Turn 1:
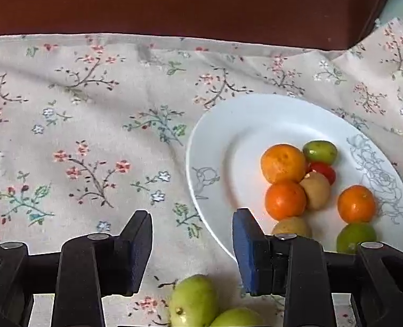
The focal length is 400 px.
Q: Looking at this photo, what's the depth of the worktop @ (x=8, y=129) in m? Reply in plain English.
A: It's roughly 0.275m from the lens.
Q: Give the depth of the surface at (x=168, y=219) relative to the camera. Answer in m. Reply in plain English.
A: I'd estimate 0.264m.
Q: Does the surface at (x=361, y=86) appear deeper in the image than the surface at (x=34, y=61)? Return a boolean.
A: True
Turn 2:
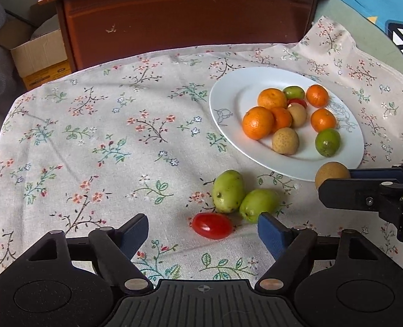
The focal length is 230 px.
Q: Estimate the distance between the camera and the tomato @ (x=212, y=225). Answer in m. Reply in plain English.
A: I'd say 0.168m.
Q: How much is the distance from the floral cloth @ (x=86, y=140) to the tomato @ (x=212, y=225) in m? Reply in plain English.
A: 0.166m or so.
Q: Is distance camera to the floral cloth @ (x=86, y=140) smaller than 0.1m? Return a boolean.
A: False
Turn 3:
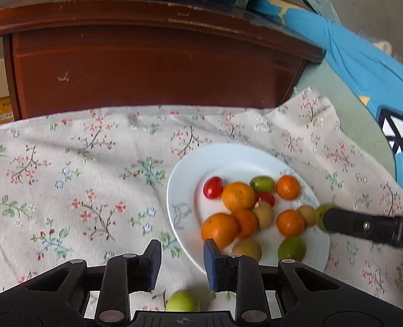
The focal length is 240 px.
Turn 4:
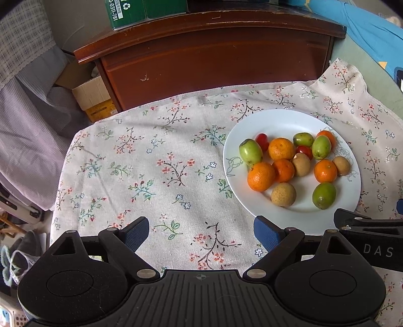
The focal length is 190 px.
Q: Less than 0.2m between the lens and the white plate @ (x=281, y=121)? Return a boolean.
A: False
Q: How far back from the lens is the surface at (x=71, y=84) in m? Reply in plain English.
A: I'd say 0.371m.
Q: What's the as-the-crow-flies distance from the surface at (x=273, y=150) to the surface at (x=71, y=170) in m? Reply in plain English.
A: It's about 0.322m.
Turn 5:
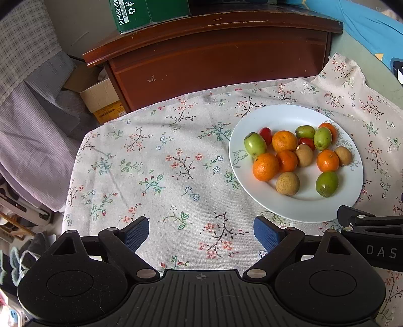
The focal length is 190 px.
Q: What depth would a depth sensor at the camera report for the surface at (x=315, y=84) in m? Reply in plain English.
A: It's about 0.325m away.
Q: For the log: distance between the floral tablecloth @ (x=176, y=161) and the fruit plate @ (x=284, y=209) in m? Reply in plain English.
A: My estimate is 0.162m.
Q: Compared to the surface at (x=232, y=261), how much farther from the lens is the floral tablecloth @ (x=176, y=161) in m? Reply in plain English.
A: Around 0.090m deeper.
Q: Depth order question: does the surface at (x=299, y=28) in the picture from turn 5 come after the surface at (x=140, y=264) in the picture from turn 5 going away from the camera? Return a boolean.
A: True
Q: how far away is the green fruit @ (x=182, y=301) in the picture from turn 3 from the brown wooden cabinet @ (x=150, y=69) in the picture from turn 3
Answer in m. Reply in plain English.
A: Straight line: 0.261m.
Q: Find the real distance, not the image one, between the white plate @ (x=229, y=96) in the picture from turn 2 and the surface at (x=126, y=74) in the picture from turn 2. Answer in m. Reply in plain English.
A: It comes to 0.155m.
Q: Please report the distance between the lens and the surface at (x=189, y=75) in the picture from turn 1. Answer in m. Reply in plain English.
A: That's 0.354m.
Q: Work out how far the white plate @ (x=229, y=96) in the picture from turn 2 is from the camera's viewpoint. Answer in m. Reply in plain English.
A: Looks like 0.272m.
